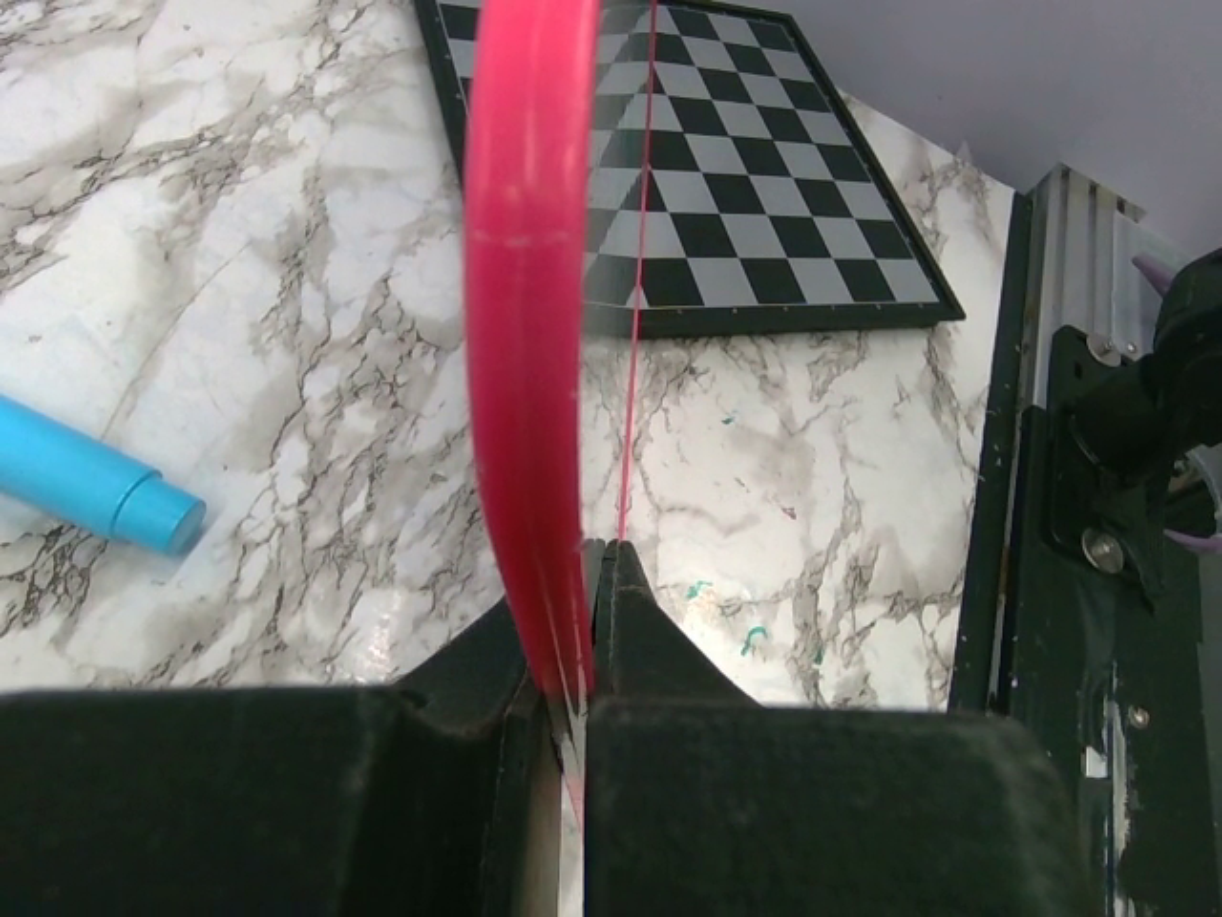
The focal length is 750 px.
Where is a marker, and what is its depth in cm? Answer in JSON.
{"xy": [58, 469], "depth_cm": 27.0}
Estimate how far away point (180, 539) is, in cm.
28.8
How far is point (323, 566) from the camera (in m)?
0.311
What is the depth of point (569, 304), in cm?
5.5
